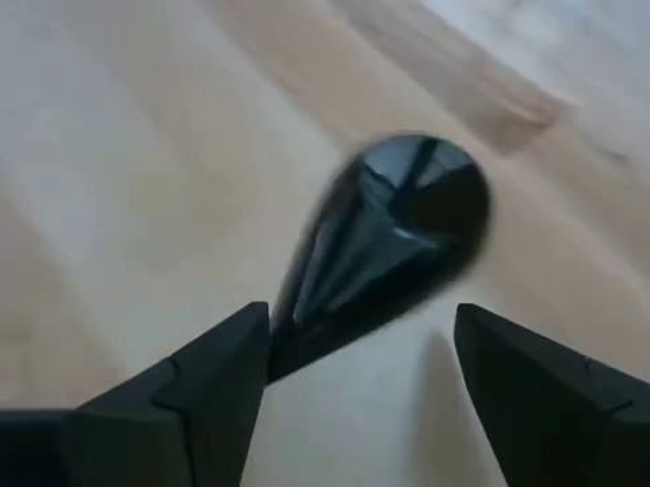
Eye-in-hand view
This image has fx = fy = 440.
Say whether the glossy black teardrop plate at (396, 232) is located less than 20 cm from the camera that shot this. True or false? true
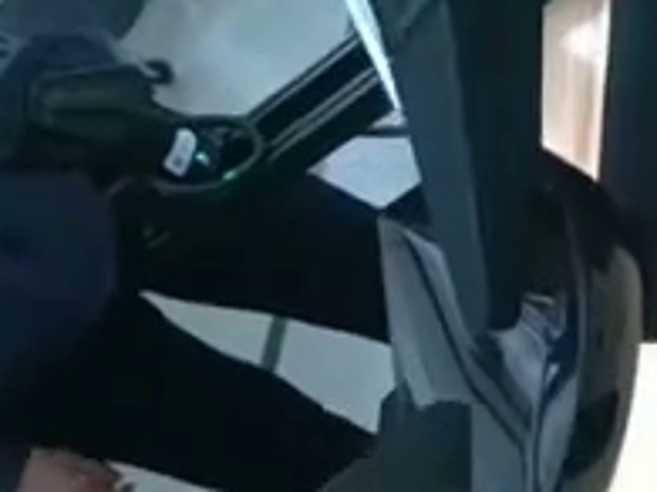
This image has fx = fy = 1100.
Say whether the spot at pixel (500, 126) is located less than 9 cm from the camera that shot this. True or false? false
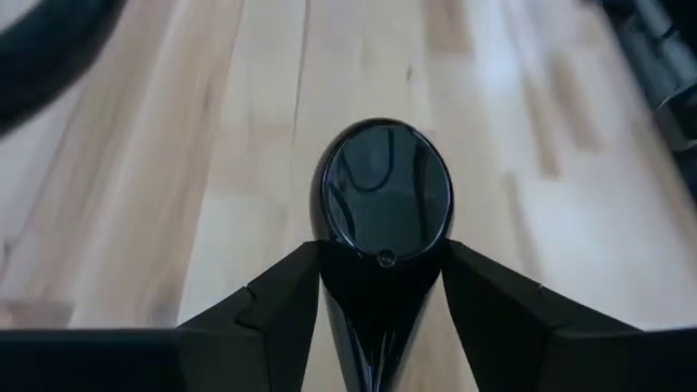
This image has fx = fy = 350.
Say whether the spot at pixel (345, 256) is located less than 20 cm from the camera that shot this. True or false? true
